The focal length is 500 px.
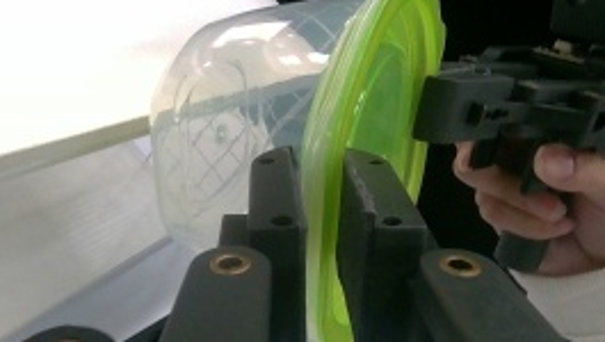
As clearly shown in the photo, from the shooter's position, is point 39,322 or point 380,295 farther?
point 39,322

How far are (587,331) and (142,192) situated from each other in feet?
1.085

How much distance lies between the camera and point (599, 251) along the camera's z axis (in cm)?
27.0

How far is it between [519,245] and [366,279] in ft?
0.719

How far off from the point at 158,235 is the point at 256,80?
0.897ft

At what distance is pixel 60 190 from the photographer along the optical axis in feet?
1.177

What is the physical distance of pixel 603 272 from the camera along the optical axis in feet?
0.892

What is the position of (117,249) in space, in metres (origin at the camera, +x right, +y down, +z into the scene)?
(-0.137, 0.059, 0.360)

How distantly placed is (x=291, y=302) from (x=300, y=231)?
0.012 metres

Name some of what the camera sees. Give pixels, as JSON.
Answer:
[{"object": "green lid", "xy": [370, 101]}]

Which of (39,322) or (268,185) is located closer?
(268,185)

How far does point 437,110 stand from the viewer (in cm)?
18.1

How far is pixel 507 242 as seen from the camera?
27.7 cm

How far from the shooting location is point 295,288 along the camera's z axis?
81 mm

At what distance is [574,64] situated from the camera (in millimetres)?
230

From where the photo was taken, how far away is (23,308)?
0.289m

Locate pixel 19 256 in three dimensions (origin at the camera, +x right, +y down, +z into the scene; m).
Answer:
(-0.182, 0.055, 0.308)

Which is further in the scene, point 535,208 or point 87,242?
point 87,242
